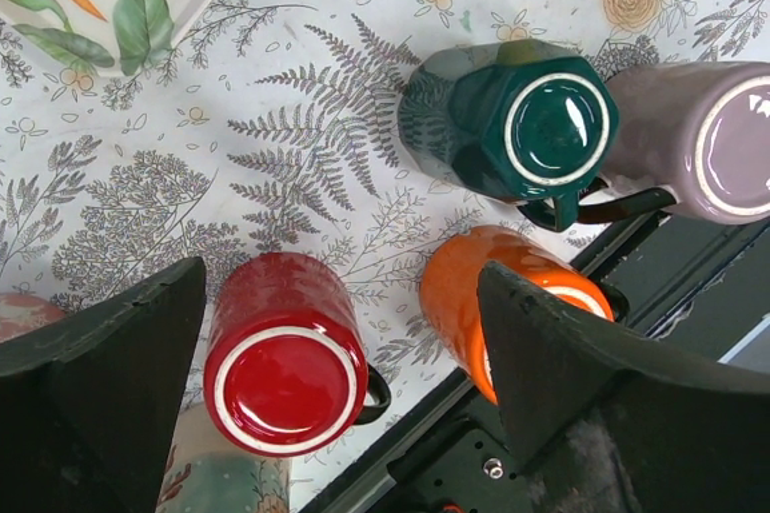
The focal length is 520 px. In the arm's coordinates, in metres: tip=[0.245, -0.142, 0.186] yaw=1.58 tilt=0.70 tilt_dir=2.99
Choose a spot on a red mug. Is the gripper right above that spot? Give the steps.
Red mug: at (291, 378)
Spot straight below the gripper: (303, 185)
Gap right in the picture ≈ -0.011 m
Gap up in the picture ≈ -0.083 m
Picture right, in the arm's axes = (cos(yaw), sin(yaw)) = (cos(1.58), sin(1.58)) = (-0.009, 1.000)
Picture up, in the arm's axes = (-sin(yaw), cos(yaw)) = (-1.000, -0.009)
Move = gap right · picture right + gap up · picture up = -0.011 · (-0.009, 1.000) + (-0.083) · (-1.000, -0.009) = (0.083, -0.010) m
Target = tip + move = (0.245, -0.142) + (0.083, -0.010) = (0.328, -0.152) m
Distance to move = √(0.083² + (-0.010)²) = 0.084 m
Lined up (within 0.02 m)? 0.084 ≥ 0.02, so no
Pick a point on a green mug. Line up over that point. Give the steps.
Green mug: at (513, 122)
Spot straight below the gripper: (303, 185)
Gap right in the picture ≈ 0.079 m
Gap up in the picture ≈ 0.042 m
Picture right, in the arm's axes = (cos(yaw), sin(yaw)) = (cos(1.58), sin(1.58)) = (-0.009, 1.000)
Picture up, in the arm's axes = (-sin(yaw), cos(yaw)) = (-1.000, -0.009)
Move = gap right · picture right + gap up · picture up = 0.079 · (-0.009, 1.000) + 0.042 · (-1.000, -0.009) = (-0.043, 0.079) m
Target = tip + move = (0.245, -0.142) + (-0.043, 0.079) = (0.202, -0.063) m
Distance to move = √((-0.043)² + 0.079²) = 0.090 m
Lined up already (within 0.02 m)? 0.090 ≥ 0.02, so no
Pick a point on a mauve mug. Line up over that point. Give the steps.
Mauve mug: at (687, 155)
Spot straight below the gripper: (303, 185)
Gap right in the picture ≈ 0.185 m
Gap up in the picture ≈ 0.026 m
Picture right, in the arm's axes = (cos(yaw), sin(yaw)) = (cos(1.58), sin(1.58)) = (-0.009, 1.000)
Picture up, in the arm's axes = (-sin(yaw), cos(yaw)) = (-1.000, -0.009)
Move = gap right · picture right + gap up · picture up = 0.185 · (-0.009, 1.000) + 0.026 · (-1.000, -0.009) = (-0.028, 0.185) m
Target = tip + move = (0.245, -0.142) + (-0.028, 0.185) = (0.217, 0.043) m
Distance to move = √((-0.028)² + 0.185²) = 0.187 m
Lined up already (within 0.02 m)? 0.187 ≥ 0.02, so no
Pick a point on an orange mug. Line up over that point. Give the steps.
Orange mug: at (451, 275)
Spot straight below the gripper: (303, 185)
Gap right in the picture ≈ 0.086 m
Gap up in the picture ≈ -0.049 m
Picture right, in the arm's axes = (cos(yaw), sin(yaw)) = (cos(1.58), sin(1.58)) = (-0.009, 1.000)
Picture up, in the arm's axes = (-sin(yaw), cos(yaw)) = (-1.000, -0.009)
Move = gap right · picture right + gap up · picture up = 0.086 · (-0.009, 1.000) + (-0.049) · (-1.000, -0.009) = (0.048, 0.086) m
Target = tip + move = (0.245, -0.142) + (0.048, 0.086) = (0.293, -0.056) m
Distance to move = √(0.048² + 0.086²) = 0.098 m
Lined up already (within 0.02 m)? 0.098 ≥ 0.02, so no
